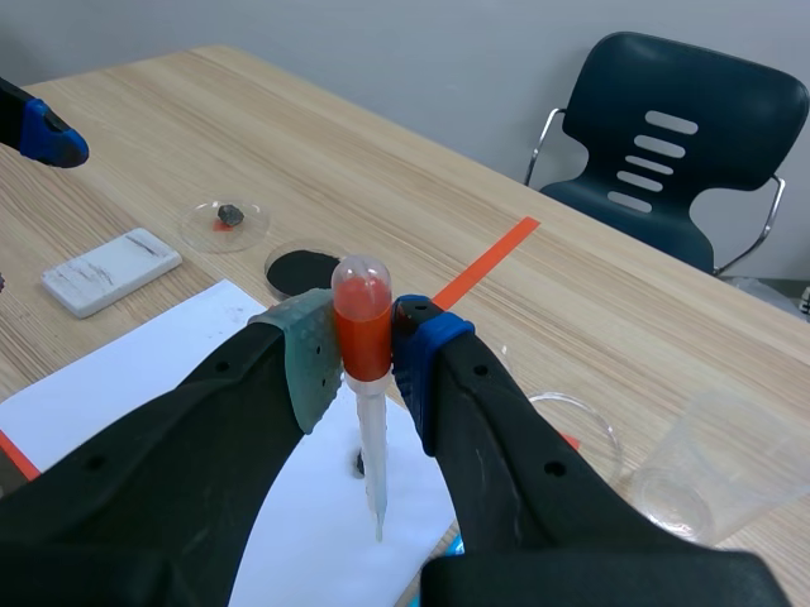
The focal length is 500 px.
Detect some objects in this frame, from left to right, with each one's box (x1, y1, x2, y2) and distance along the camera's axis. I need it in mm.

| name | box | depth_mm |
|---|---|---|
| white sheet of paper | [0, 281, 454, 607] | 322 |
| red tape strip | [0, 431, 40, 481] | 327 |
| white marble eraser | [42, 228, 182, 319] | 431 |
| clear petri dish | [180, 197, 270, 253] | 523 |
| dark stone | [218, 205, 244, 228] | 525 |
| dark stone | [266, 249, 339, 300] | 490 |
| red tape strip | [433, 218, 540, 310] | 513 |
| dark blue chair | [524, 33, 809, 274] | 1081 |
| clear petri dish | [528, 392, 623, 488] | 402 |
| clear plastic cup | [630, 393, 810, 544] | 346 |

